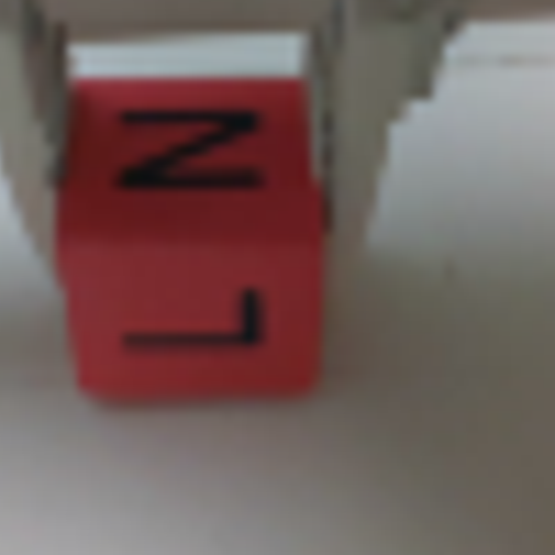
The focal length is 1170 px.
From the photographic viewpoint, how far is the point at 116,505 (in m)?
0.160

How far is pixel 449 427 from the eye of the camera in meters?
0.168

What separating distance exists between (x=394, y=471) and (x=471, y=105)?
75 millimetres

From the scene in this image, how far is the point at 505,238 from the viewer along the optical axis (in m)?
0.190

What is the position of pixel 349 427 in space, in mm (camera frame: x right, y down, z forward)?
(10, 21, 168)

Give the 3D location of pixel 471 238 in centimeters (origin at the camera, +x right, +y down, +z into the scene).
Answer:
(3.1, -0.6, 19.0)

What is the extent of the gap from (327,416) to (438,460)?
0.66 inches

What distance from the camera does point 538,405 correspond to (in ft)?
0.558

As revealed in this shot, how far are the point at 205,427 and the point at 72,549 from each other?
2.5cm

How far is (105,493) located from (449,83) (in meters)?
0.098

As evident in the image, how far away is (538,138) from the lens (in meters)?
0.204

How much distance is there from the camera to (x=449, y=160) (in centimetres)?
20.0

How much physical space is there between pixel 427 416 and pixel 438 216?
0.038 meters

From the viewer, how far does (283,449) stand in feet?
0.544

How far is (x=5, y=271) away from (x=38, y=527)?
4.5 cm

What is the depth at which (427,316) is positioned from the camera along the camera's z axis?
18.0cm

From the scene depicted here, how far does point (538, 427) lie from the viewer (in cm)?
16.8

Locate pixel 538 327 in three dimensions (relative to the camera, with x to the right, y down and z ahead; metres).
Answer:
(0.039, 0.007, 0.179)
